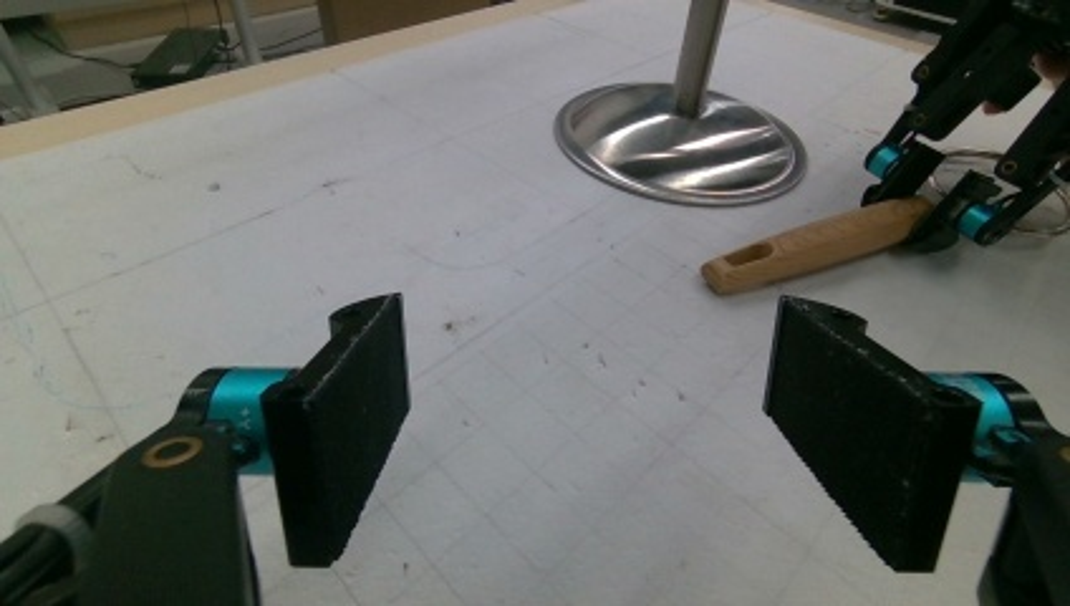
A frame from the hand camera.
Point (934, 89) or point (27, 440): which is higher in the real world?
Point (934, 89) is higher.

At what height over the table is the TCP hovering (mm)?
The drop is 72 mm.

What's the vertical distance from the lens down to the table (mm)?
It's 156 mm up.

